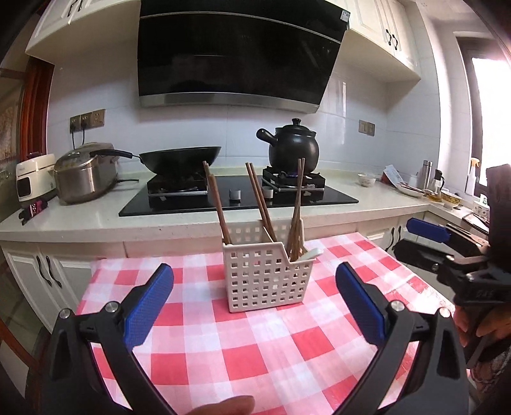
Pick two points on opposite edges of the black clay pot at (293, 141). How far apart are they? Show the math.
Real span ≈ 19.8 cm
Edge pixels: (268, 155), (316, 140)
Apparent span = √((316 − 268)² + (155 − 140)²) = 50 px
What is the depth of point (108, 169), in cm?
64.8
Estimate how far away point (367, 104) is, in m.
1.101
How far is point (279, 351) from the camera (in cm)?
24.1
